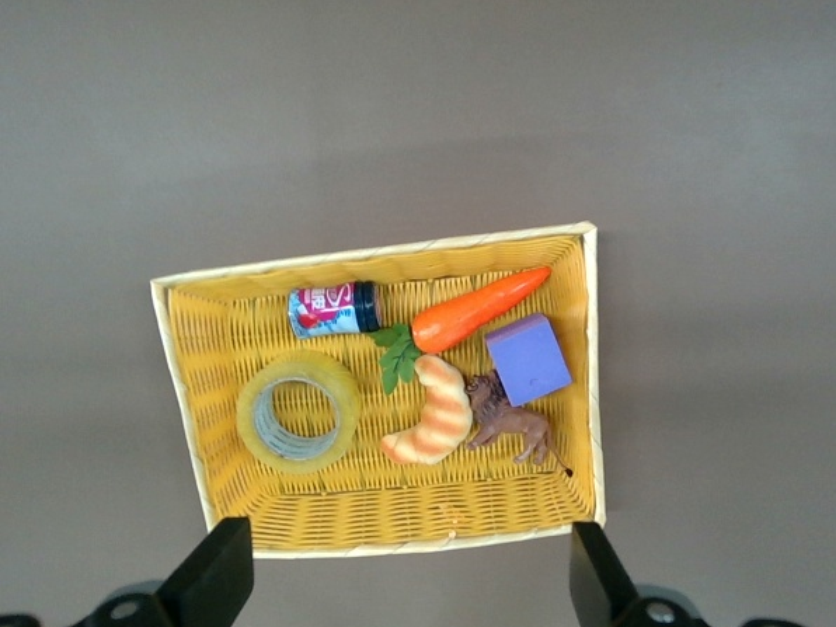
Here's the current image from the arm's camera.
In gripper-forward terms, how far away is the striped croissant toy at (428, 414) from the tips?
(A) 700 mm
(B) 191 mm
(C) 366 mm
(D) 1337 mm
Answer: C
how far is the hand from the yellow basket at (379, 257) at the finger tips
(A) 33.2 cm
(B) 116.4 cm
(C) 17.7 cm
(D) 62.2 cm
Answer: A
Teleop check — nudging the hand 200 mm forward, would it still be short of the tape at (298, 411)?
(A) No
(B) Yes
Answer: B
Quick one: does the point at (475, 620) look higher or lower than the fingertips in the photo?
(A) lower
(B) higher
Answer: A
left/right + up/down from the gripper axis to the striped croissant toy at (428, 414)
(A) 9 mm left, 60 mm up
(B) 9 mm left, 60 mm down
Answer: B
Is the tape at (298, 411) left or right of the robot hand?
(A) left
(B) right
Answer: A
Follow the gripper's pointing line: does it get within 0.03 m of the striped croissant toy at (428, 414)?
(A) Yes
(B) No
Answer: B
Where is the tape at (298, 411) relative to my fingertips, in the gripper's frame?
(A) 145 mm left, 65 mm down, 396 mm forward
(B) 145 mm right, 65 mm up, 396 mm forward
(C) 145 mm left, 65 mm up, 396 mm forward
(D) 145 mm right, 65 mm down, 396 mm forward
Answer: A
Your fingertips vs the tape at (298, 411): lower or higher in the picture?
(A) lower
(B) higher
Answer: A
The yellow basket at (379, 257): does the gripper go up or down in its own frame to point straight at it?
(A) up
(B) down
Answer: A
